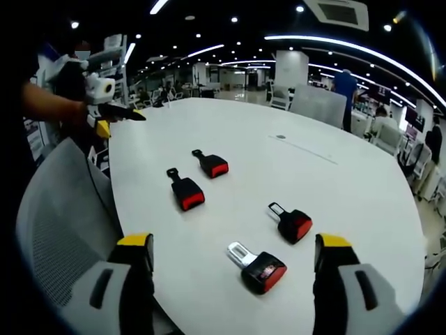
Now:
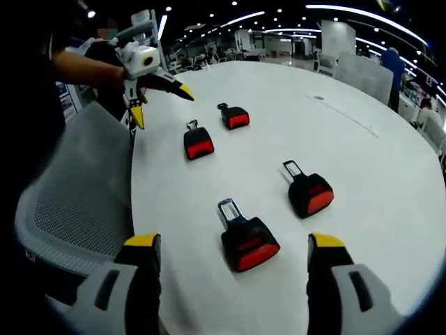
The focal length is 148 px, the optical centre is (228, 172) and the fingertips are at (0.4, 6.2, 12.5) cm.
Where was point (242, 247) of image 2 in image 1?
[263, 274]
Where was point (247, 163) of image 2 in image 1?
[237, 209]
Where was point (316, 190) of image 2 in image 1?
[300, 221]
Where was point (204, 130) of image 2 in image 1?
[191, 181]
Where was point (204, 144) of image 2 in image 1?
[197, 195]
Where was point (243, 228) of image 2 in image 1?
[257, 261]
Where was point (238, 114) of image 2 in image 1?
[219, 164]
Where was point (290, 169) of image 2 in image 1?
[275, 209]
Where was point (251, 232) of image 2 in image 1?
[264, 263]
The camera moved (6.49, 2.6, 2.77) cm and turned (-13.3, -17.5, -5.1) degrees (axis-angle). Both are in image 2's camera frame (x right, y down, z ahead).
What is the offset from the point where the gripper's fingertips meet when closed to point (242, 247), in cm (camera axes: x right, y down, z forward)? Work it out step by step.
Same point in image 1: (263, 274)
Lens distortion: significant, but it mostly cancels in the depth
Without the rotation = (263, 274) rotated by (13.3, 17.5, 5.1) degrees = (300, 242)
Parallax in x = 300 - 242 = 58 px
Pixels from centre = 300 - 228 = 72 px
Depth = (focal length × move right - pixels from centre × move ahead) / parallax = (148 × 6.49 - 72 × 2.77) / 58 = (960.52 - 199.44) / 58 = 761.08 / 58 = 13.1 cm
Right of the camera ≈ 1.4 cm
Down from the camera ≈ 7.3 cm
Offset = (right, down, depth) - fingertips = (1.4, 7.3, 13.1) - (0.4, 6.2, 12.5) = (1.0, 1.1, 0.6) cm
Between the fingers? maybe
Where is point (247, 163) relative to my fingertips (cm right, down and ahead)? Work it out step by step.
Same point in image 1: (237, 209)
Lens distortion: small
Without the rotation = (237, 209) rotated by (13.3, 17.5, 5.1) degrees = (282, 178)
Parallax in x = 282 - 247 = 35 px
Pixels from centre = 282 - 228 = 54 px
Depth = (focal length × move right - pixels from centre × move ahead) / parallax = (148 × 6.49 - 54 × 2.77) / 35 = (960.52 - 149.58) / 35 = 810.94 / 35 = 23.2 cm
Right of the camera = (x - centre x) × depth / focal length = (247 - 228) × 23.2 / 148 = 3.0 cm
Down from the camera = (y - centre y) × depth / focal length = (163 - 172) × 23.2 / 148 = -1.4 cm
Offset = (right, down, depth) - fingertips = (3.0, -1.4, 23.2) - (0.4, 6.2, 12.5) = (2.6, -7.6, 10.7) cm
Between the fingers? no
